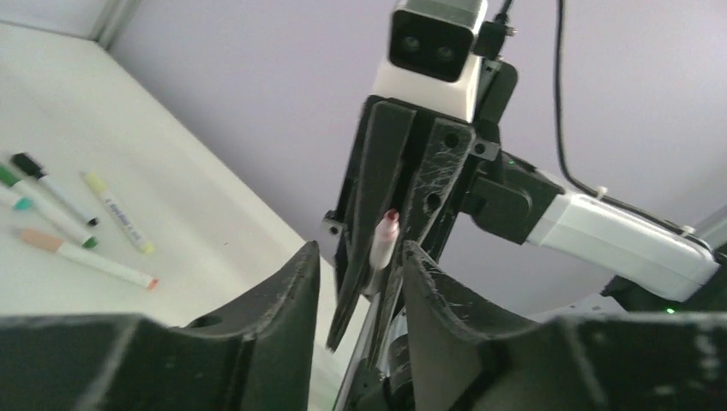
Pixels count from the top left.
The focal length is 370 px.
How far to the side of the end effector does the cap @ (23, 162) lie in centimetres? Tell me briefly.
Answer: 35.4 centimetres left to line up with the cap @ (23, 162).
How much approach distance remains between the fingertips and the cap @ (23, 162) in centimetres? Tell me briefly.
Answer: Roughly 19.8 centimetres ahead of the tips.
